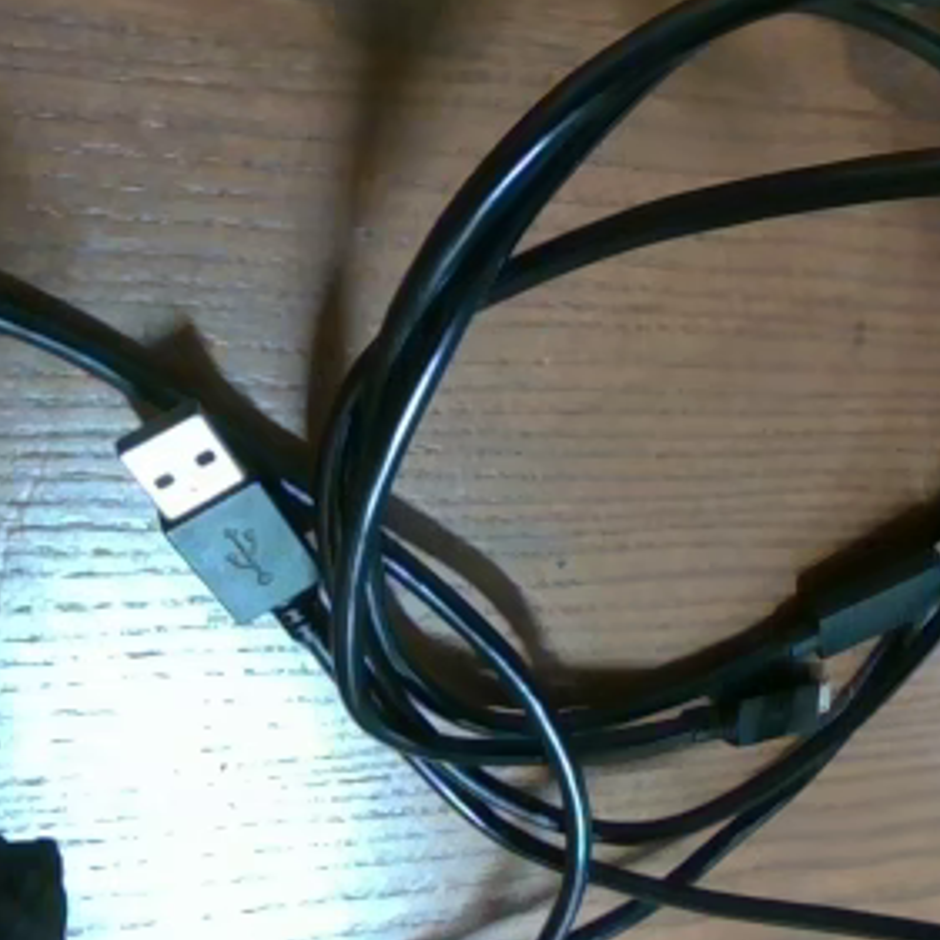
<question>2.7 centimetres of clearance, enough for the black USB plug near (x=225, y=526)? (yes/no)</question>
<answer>Yes</answer>
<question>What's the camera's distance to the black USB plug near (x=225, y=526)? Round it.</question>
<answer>0.15 metres</answer>
